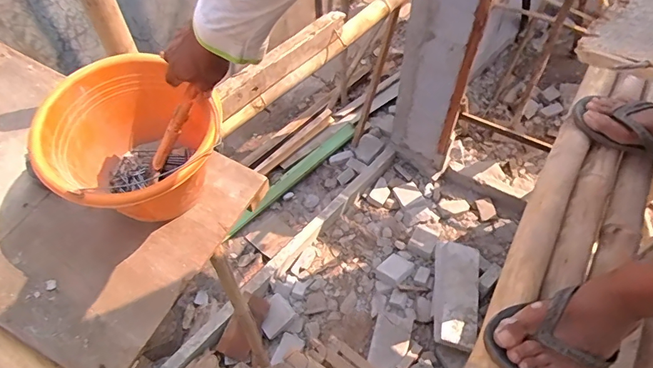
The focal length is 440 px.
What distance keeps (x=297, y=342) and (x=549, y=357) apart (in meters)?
2.383

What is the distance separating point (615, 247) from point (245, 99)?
0.775m

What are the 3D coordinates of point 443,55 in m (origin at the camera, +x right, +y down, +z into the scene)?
(0.682, -0.751, 2.577)

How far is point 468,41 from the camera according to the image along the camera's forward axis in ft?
8.312

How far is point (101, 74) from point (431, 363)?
8.292 ft

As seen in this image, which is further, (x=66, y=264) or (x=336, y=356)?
(x=336, y=356)

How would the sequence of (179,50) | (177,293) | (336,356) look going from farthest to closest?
(336,356)
(177,293)
(179,50)

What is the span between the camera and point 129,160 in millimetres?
791

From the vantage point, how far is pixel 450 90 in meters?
2.827

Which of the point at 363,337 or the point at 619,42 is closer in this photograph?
the point at 619,42

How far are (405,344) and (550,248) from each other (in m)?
2.199

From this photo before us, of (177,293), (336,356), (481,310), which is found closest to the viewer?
(177,293)

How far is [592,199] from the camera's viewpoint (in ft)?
2.458

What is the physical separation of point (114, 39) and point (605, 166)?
87.7 cm

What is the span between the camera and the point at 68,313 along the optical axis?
664 mm

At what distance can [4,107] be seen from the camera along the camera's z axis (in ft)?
2.791

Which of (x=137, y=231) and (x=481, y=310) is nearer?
(x=137, y=231)

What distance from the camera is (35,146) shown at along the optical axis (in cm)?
59.7

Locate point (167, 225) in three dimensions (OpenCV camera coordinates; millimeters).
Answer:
(-266, 69, 736)

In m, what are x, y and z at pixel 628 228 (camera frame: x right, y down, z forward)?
(0.493, 0.072, 0.719)

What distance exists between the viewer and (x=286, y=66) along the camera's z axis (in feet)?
3.464

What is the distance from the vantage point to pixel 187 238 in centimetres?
72.7

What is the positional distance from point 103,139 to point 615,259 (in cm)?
85.7
